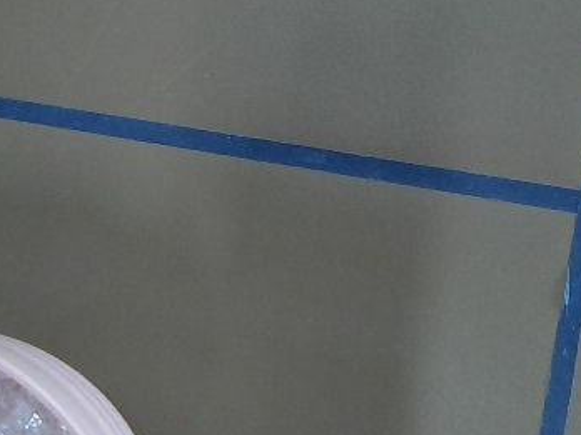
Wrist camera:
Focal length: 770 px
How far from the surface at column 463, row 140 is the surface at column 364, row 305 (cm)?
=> 8.6
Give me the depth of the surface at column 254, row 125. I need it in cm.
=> 35.4
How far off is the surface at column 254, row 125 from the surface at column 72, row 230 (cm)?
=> 10.0
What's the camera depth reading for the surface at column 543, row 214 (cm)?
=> 33.1
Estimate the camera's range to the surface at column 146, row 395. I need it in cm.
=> 36.7
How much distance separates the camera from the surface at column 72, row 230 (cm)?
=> 37.2
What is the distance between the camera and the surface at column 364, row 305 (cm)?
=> 34.7
